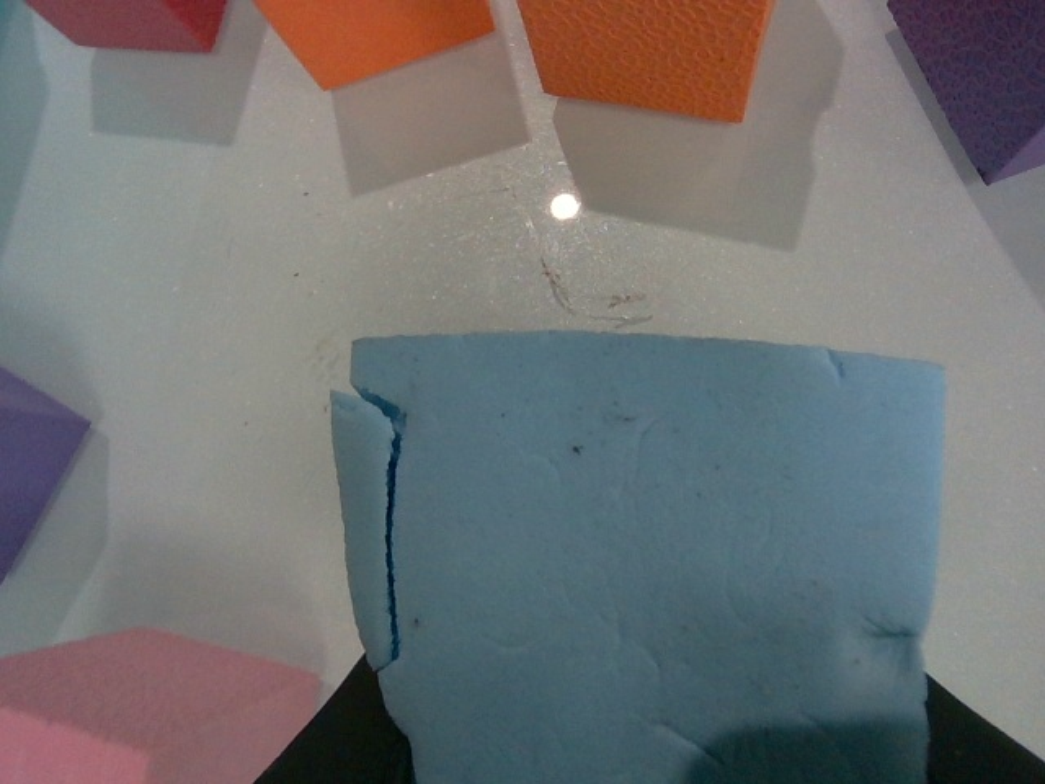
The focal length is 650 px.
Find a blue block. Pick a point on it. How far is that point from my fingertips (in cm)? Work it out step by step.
Where the fingertips would meet: pixel (574, 546), depth ≈ 10.0 cm
Blue block: pixel (653, 557), depth ≈ 6.1 cm
Ahead = object depth − fingertip depth = 6.1 − 10.0 = -3.9 cm
Right of the fingertips ≈ 0.4 cm
Down from the fingertips ≈ -0.8 cm
Straight-line distance = √(ahead² + right² + down²) = √((-3.9)² + 0.4² + (-0.8)²) = 4.0 cm
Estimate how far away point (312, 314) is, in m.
0.205
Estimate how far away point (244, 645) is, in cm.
19.0
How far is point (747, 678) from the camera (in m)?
0.060
